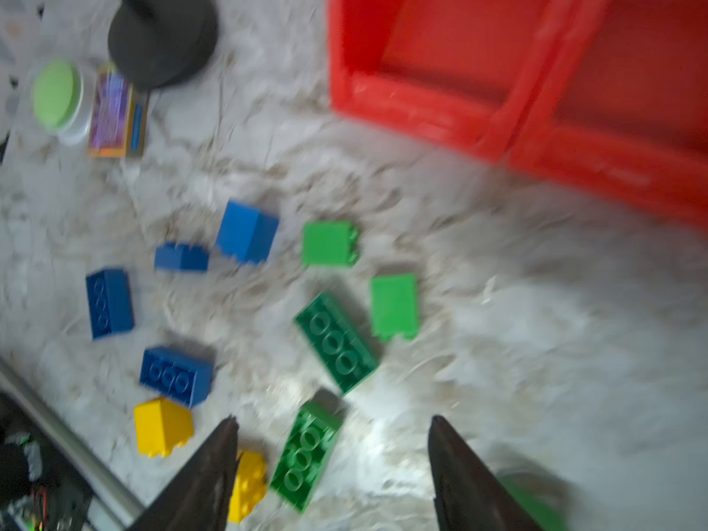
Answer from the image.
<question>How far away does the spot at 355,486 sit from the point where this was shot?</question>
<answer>23 centimeters.</answer>
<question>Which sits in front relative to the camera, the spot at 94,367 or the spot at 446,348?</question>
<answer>The spot at 446,348.</answer>
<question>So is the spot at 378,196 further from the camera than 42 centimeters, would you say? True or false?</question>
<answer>False.</answer>
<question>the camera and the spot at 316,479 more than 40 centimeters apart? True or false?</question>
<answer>False.</answer>
